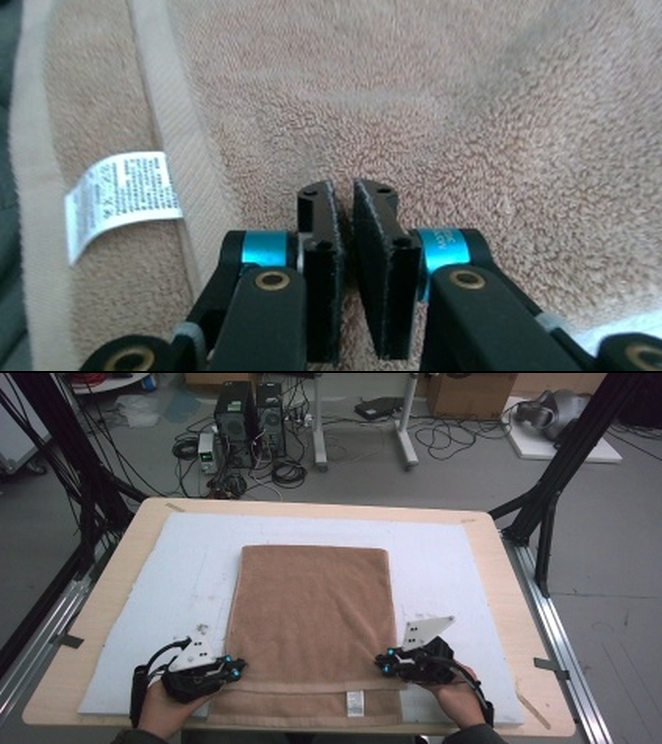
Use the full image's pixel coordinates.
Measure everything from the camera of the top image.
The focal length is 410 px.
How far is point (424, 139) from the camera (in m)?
0.15
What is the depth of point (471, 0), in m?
0.19
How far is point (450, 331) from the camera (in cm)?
6.3
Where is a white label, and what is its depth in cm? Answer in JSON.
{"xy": [123, 201], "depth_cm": 14.5}
